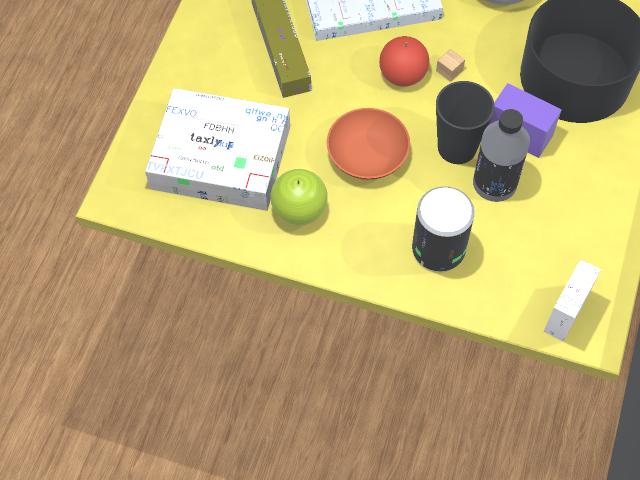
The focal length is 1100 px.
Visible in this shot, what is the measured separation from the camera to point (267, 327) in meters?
2.459

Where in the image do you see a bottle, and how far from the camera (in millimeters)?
(501, 157), 1451 millimeters

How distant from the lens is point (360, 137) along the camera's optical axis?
159.8cm

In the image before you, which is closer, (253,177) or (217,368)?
(253,177)

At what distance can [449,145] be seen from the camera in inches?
60.41

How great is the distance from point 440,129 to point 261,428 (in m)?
1.041

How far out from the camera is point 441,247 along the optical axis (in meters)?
1.434

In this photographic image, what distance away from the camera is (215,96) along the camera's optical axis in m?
1.579

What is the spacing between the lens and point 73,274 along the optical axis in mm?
2524

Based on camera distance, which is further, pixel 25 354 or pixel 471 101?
pixel 25 354

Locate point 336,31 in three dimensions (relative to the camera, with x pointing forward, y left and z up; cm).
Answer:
(167.5, -2.5, 31.7)

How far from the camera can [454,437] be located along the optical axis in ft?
7.666

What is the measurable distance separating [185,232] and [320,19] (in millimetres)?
400

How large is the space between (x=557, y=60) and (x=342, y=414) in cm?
100.3

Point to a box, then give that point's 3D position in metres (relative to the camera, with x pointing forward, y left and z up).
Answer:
(219,149), at (1.537, 0.140, 0.126)

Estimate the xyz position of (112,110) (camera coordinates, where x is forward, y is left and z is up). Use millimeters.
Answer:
(2735, 515, 322)

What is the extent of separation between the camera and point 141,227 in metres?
1.537

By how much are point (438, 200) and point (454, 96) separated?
0.188m

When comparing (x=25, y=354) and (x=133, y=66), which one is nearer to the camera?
(x=25, y=354)
